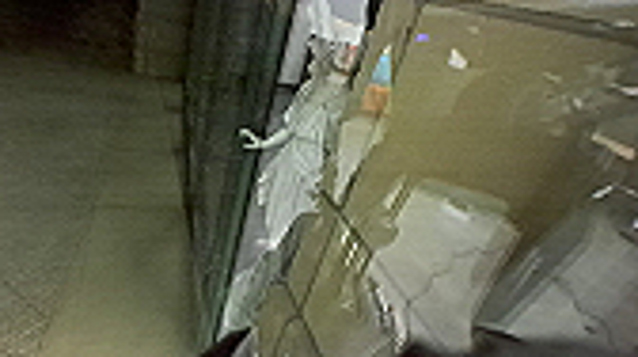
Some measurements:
Point (115, 313) sits 1.13m from the camera.
Comparing point (620, 161) and point (47, 309), the smaller distance from the camera belongs to point (620, 161).
The photo places point (556, 187) at a depth of 0.20m.
Along the camera's viewing axis, point (590, 32) is 0.19m out.
The distance from the camera to point (43, 286) is 1.13m.
Relative to the camera, point (134, 252) sits at a depth of 1.37m.
Point (47, 309) and point (590, 32) sit about 1.42m from each other.
